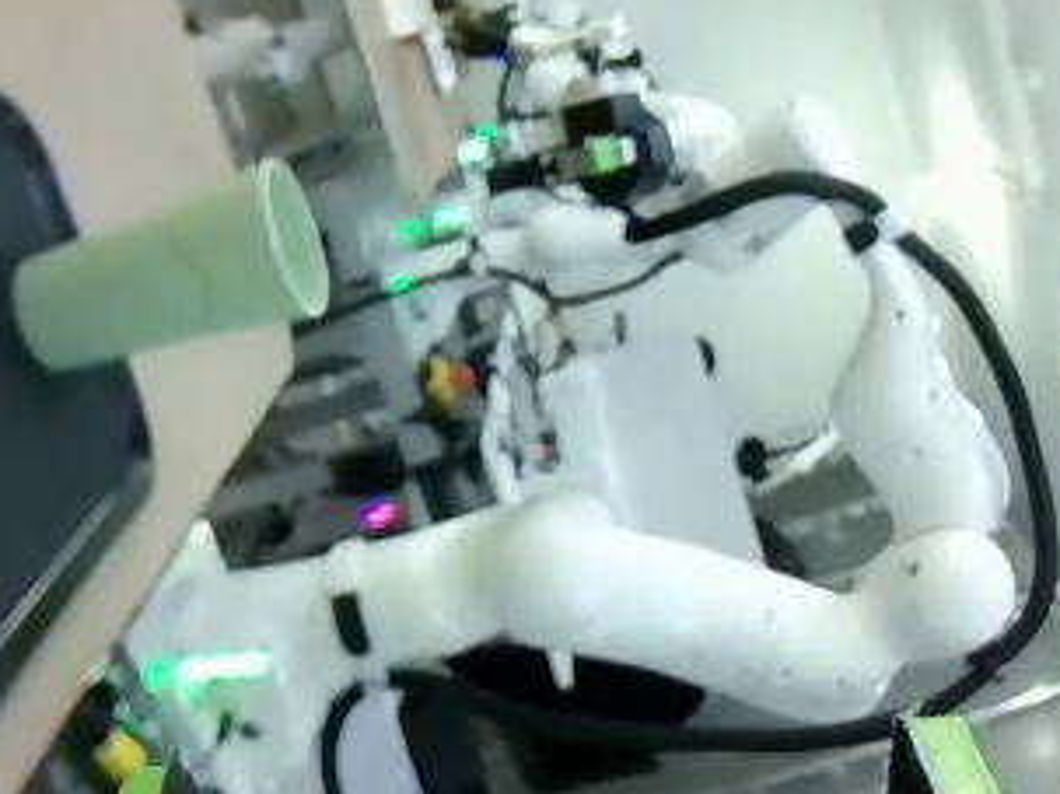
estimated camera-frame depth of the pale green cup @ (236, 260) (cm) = 65
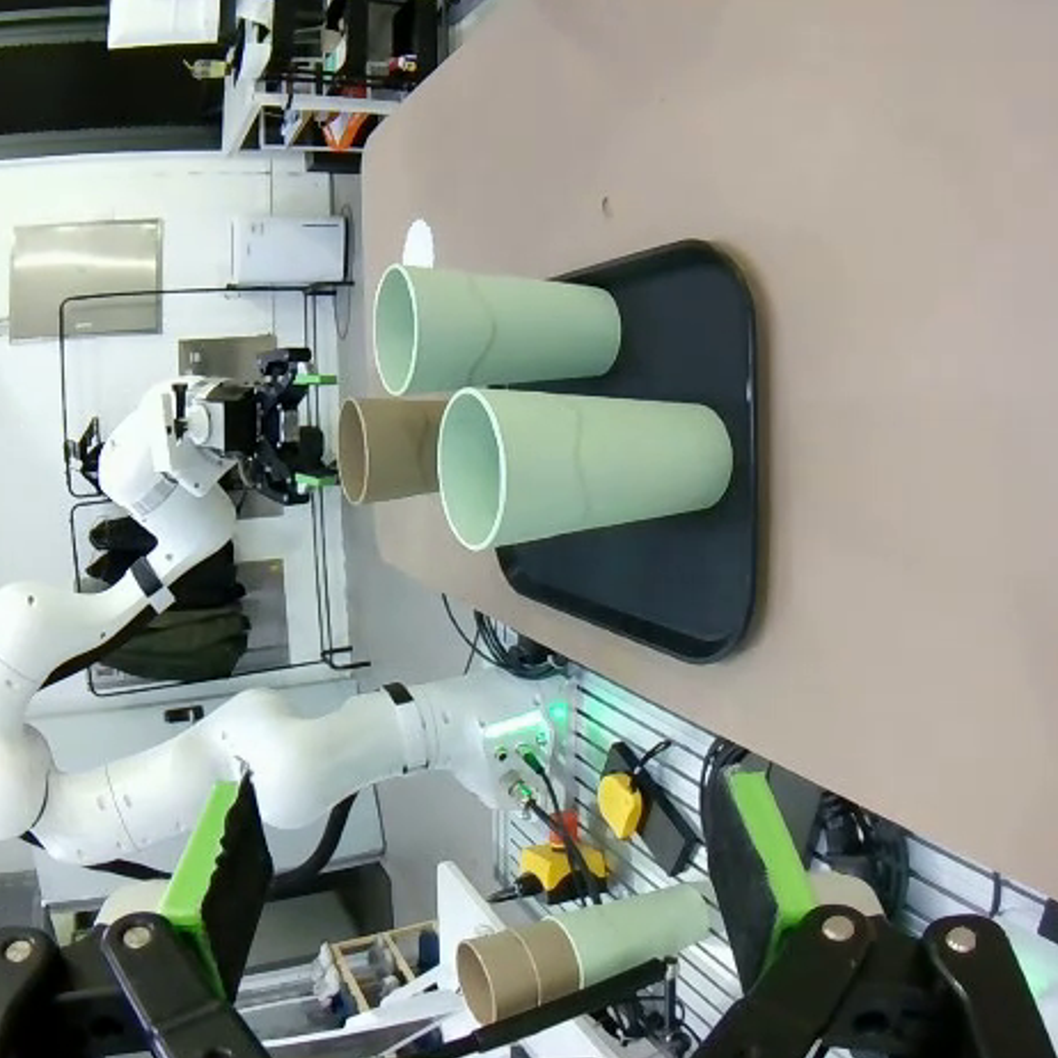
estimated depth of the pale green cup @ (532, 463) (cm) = 41
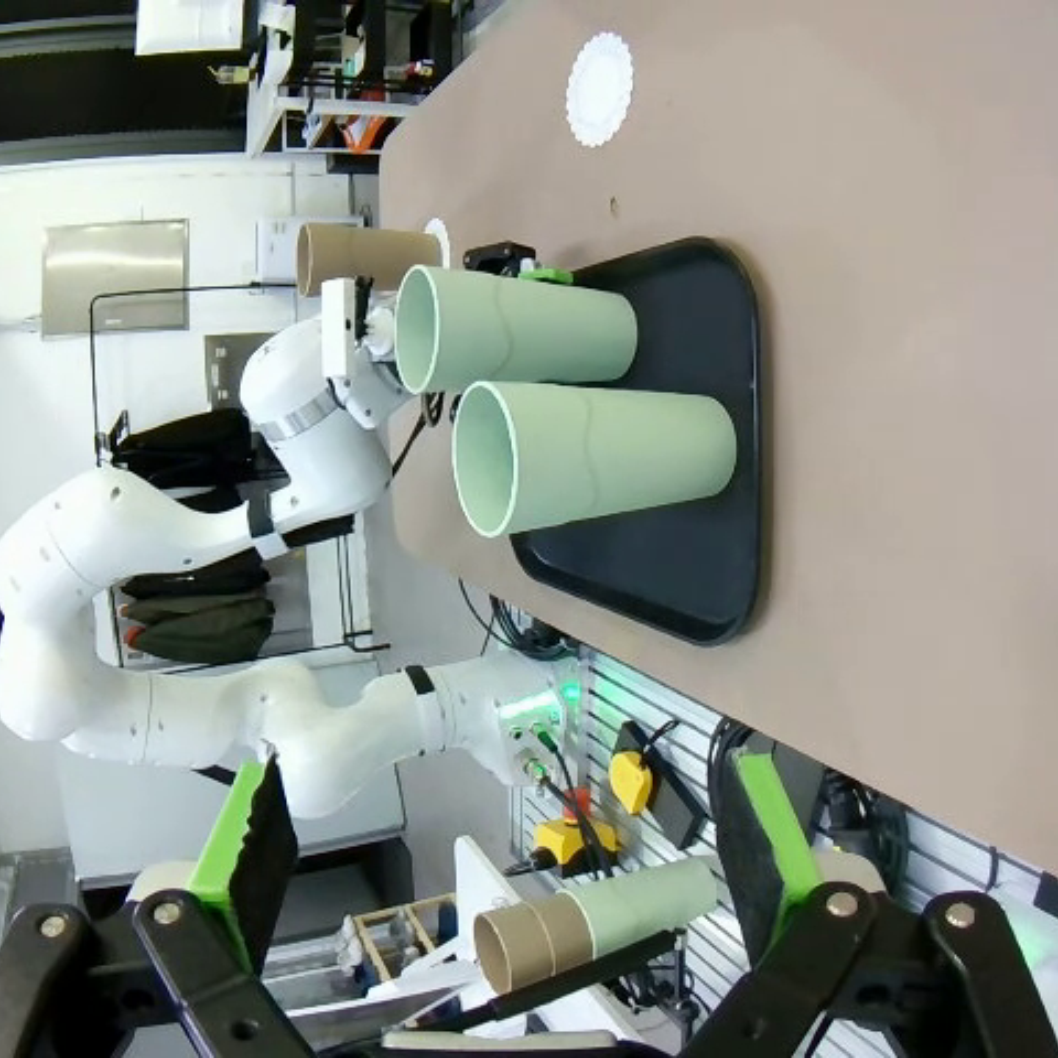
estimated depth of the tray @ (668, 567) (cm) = 56
